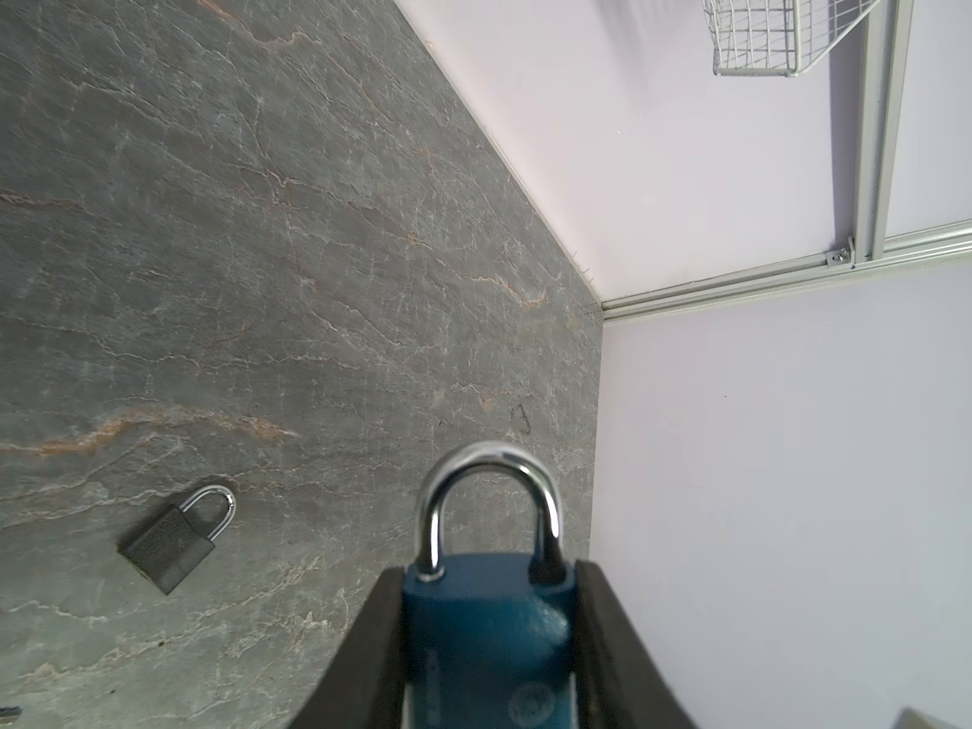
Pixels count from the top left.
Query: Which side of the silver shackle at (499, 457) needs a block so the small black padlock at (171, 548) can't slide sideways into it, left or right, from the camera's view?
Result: left
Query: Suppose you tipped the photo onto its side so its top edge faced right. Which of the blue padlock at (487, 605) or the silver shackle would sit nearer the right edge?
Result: the silver shackle
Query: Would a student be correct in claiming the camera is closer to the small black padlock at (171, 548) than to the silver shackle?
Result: no
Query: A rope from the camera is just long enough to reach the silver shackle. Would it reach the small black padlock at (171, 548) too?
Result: no
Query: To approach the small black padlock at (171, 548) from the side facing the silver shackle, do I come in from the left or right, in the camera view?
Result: right
